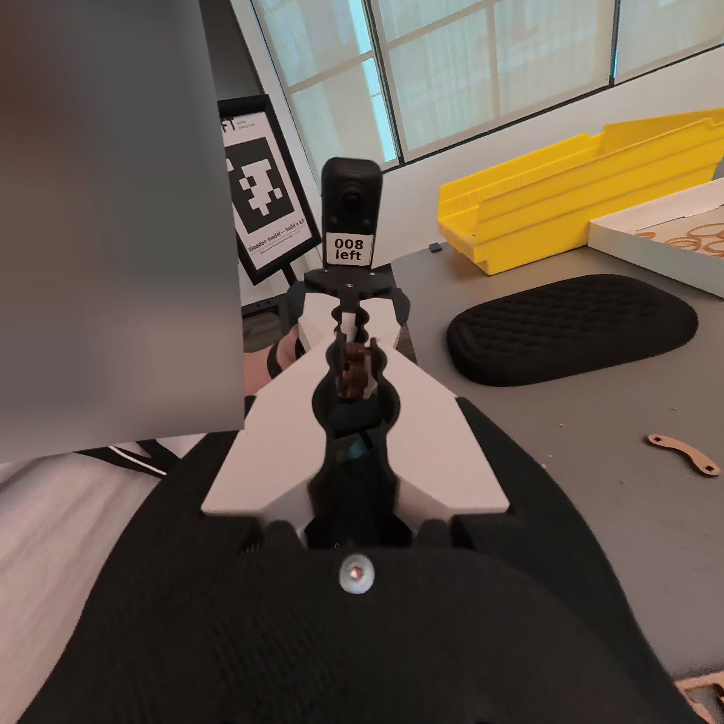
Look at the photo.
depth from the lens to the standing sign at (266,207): 66.5 cm.
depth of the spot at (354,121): 230.5 cm.
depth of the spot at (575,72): 215.0 cm.
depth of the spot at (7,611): 13.4 cm.
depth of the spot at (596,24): 202.1 cm.
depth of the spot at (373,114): 228.0 cm.
